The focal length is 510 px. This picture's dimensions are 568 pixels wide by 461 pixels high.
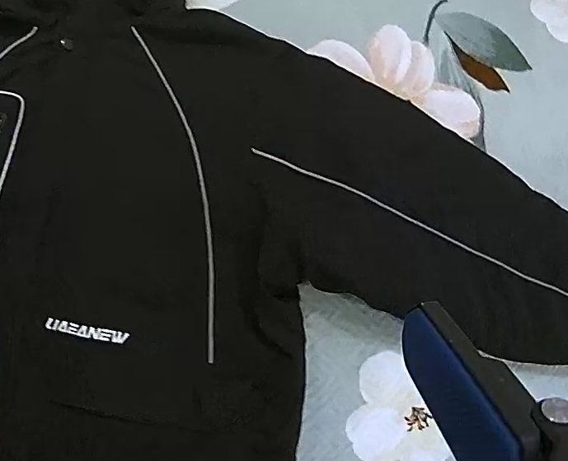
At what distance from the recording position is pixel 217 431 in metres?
0.413

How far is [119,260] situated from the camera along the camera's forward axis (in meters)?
0.439

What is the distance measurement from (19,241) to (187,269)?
163 mm

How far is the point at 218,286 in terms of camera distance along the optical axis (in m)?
0.445

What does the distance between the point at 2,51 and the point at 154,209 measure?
259 mm

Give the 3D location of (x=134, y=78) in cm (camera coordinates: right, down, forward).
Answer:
(-15.1, -15.5, 48.5)

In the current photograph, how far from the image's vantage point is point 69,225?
441 mm

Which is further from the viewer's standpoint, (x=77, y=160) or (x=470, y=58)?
(x=470, y=58)

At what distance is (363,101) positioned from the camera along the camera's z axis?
510 millimetres

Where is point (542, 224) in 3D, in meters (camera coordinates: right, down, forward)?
(0.289, 0.002, 0.511)

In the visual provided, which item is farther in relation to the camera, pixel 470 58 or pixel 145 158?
pixel 470 58

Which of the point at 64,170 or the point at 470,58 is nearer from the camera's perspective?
the point at 64,170

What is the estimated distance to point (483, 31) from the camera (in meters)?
0.594

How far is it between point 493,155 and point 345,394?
308mm

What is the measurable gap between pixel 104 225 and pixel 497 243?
1.285 ft

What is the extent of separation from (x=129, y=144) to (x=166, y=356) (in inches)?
8.06

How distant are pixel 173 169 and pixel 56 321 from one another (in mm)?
179

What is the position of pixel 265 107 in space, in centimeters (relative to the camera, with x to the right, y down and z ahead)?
(-1.8, -12.2, 49.4)

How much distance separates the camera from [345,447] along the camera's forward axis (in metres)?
0.440

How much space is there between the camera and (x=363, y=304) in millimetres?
477

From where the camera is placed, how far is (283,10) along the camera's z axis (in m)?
0.555
